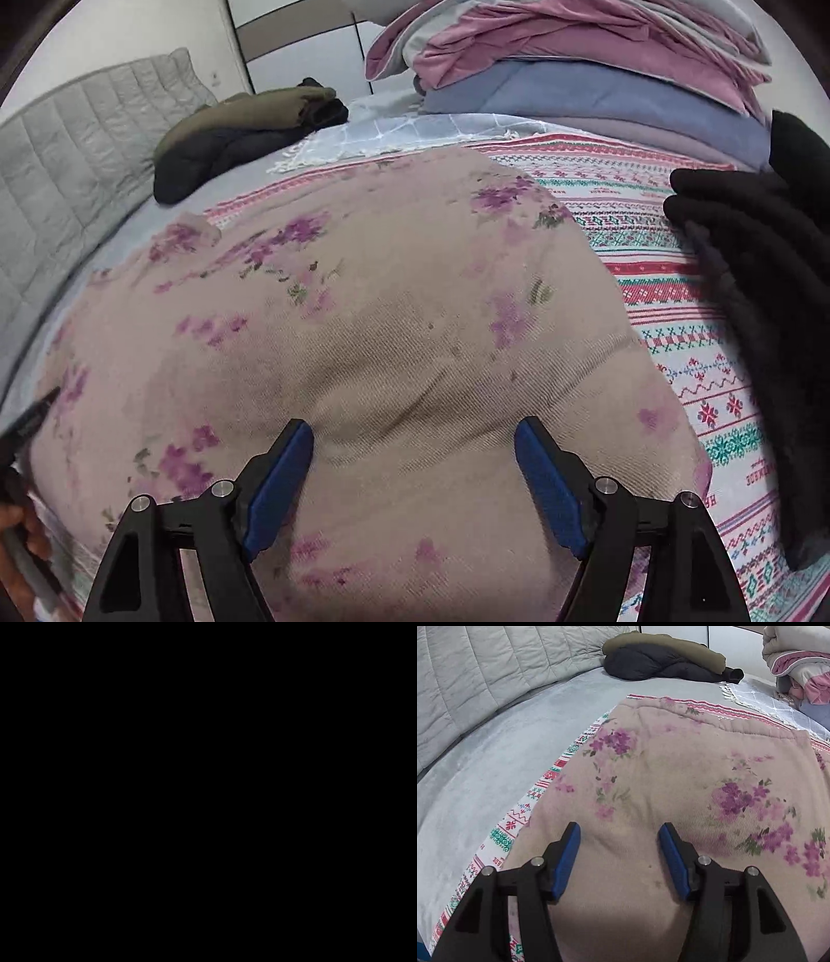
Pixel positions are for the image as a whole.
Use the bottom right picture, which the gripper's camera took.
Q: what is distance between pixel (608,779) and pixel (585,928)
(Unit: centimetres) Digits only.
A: 9.5
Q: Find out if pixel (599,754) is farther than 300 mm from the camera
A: no
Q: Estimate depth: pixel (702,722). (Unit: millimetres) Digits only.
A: 173
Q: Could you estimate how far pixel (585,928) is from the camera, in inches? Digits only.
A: 2.5
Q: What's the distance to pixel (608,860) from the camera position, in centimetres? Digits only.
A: 9.0
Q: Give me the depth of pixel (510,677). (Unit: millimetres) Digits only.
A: 359
